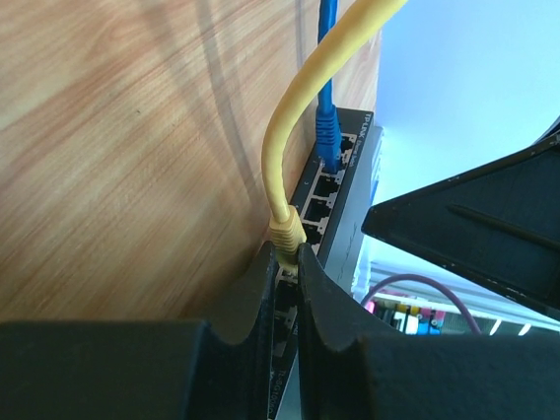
estimated depth of pixel 164,267 (m) = 0.09
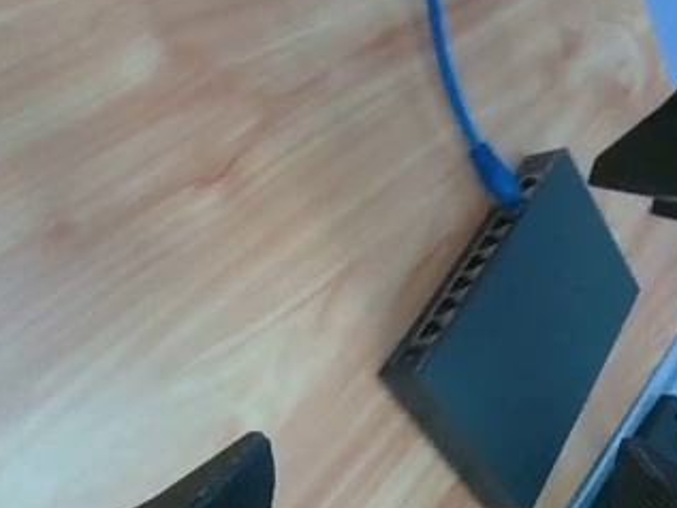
estimated depth of pixel 308,22 (m) = 0.35
